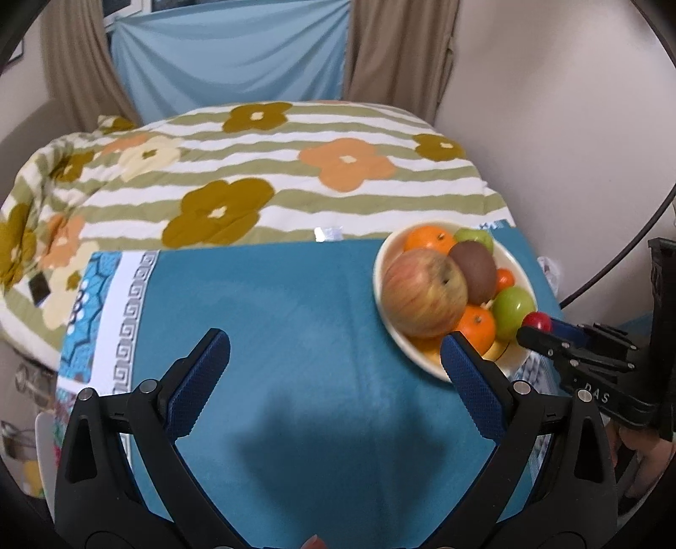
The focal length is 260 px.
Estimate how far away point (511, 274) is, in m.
0.255
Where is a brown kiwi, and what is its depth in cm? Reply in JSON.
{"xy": [472, 258], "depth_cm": 21.2}
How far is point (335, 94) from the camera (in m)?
1.276
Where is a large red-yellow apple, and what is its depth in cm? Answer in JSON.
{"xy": [423, 296], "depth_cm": 16.9}
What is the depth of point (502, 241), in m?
0.332
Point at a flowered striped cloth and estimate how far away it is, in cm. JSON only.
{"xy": [259, 172], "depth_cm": 67.0}
